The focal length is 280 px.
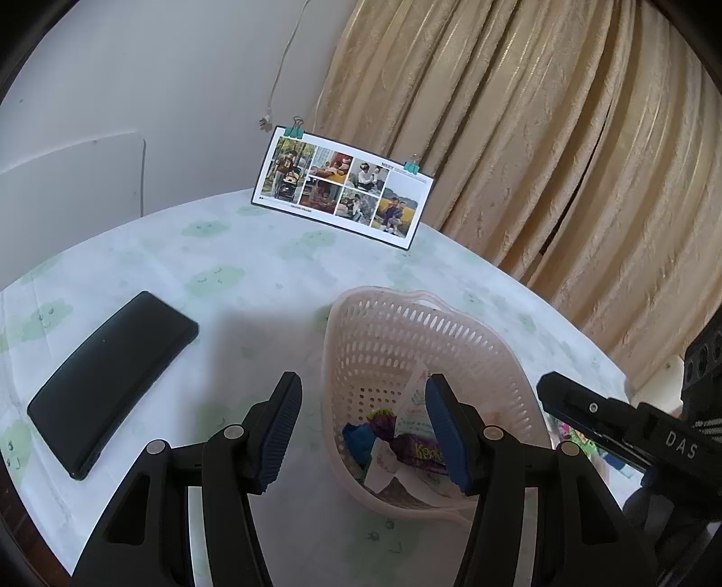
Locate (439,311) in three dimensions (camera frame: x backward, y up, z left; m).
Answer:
(-0.231, -0.005, -0.066)

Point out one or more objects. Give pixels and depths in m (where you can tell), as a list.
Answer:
- curtain (542,136): 0.685 m
- pink basket (409,337): 0.234 m
- purple wrapper (418,452): 0.134 m
- black flat case (113,379)
- photo card (343,185): 0.438 m

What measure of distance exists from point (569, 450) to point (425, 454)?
0.291 feet

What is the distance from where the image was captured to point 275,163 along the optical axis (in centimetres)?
40.6

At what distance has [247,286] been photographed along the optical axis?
27.1cm

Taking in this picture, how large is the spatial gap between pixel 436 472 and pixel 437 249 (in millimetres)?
472

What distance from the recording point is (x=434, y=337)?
237 millimetres

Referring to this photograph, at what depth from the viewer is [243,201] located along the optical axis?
1.372ft

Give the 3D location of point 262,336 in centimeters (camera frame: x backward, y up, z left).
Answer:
(-23.1, -2.7, 8.6)

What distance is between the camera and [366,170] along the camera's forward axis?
0.43 metres

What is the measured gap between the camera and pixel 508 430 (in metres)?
0.18

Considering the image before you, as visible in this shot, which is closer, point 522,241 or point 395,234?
point 395,234

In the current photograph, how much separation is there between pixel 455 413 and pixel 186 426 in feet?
0.54

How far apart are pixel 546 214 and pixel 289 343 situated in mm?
919

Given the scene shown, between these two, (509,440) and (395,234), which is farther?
(395,234)

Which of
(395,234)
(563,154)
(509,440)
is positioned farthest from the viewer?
(563,154)

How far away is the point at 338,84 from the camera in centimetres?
87.3

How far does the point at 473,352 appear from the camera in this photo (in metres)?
0.24
